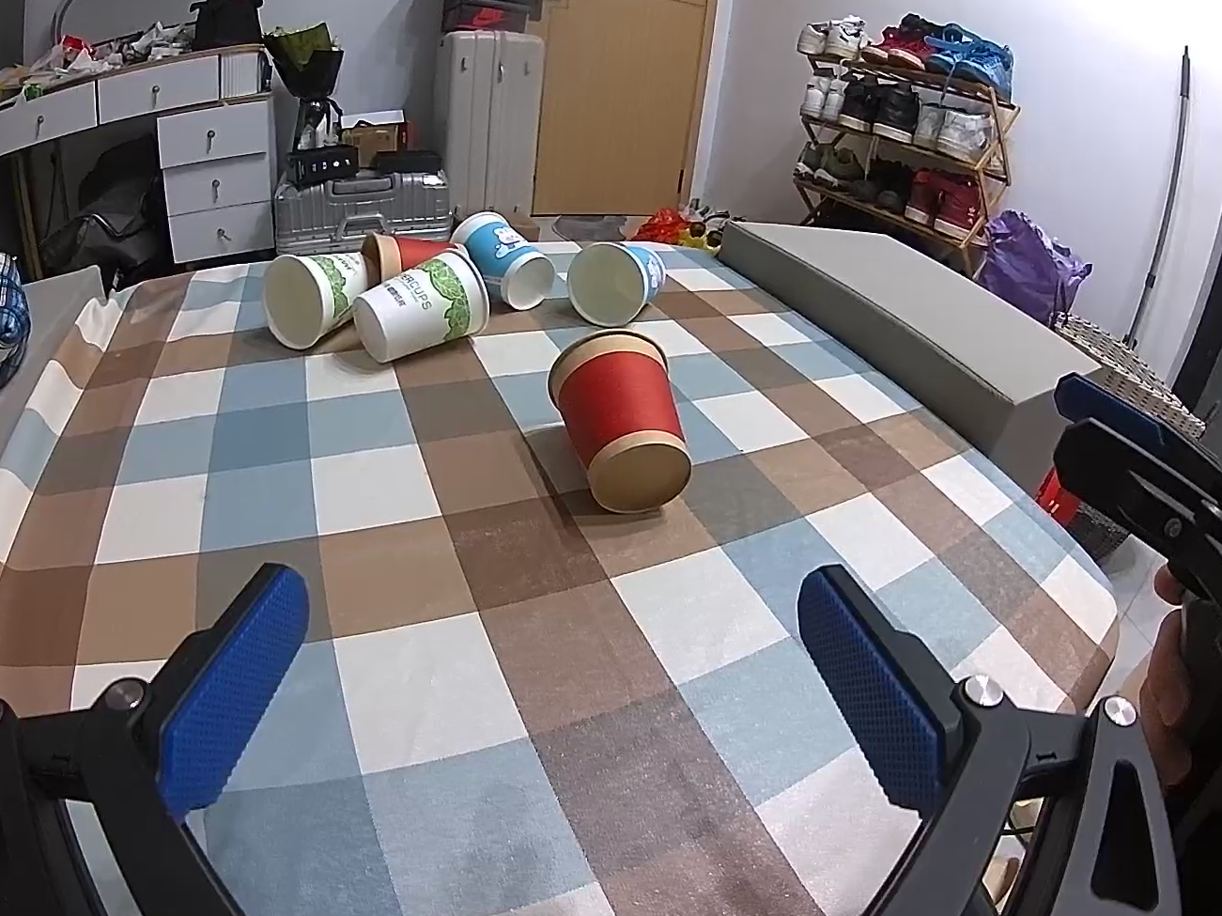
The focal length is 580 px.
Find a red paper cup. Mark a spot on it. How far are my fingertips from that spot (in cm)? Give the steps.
Where the fingertips would meet: at (552, 558), depth ≈ 13.1 cm
Red paper cup: at (621, 420), depth ≈ 28.1 cm
Ahead = object depth - fingertip depth = 28.1 - 13.1 = 15.0 cm
Right of the fingertips ≈ 3.3 cm
Down from the fingertips ≈ -2.9 cm
Straight-line distance = sqrt(ahead^2 + right^2 + down^2) = sqrt(15.0^2 + 3.3^2 + (-2.9)^2) = 15.6 cm
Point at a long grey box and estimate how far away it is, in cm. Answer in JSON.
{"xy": [910, 320], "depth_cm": 46.4}
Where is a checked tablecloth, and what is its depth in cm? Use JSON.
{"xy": [457, 611], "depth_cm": 23.7}
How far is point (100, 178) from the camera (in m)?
1.411
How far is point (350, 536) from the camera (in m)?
0.265
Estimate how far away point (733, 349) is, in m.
0.481
